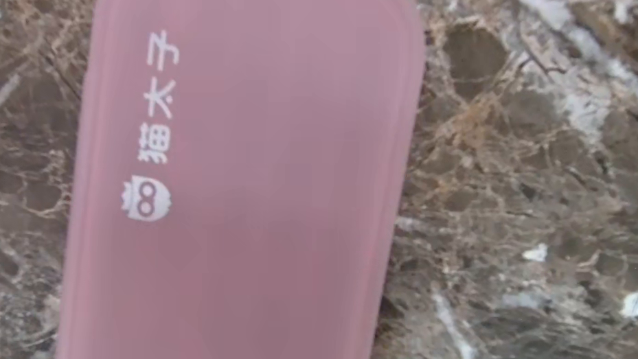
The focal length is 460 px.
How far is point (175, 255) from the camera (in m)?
0.105
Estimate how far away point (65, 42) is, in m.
0.120
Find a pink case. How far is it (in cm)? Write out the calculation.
Position in the image: (259, 41)
Edge pixels: (64, 283), (374, 324)
Size in pixels = √((374 − 64)² + (324 − 283)²) = 313 px
Physical size ≈ 7.4 cm
Depth = focal length × physical size / size in pixels = 460 × 7.4 / 313 = 10.9 cm
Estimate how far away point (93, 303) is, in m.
0.107
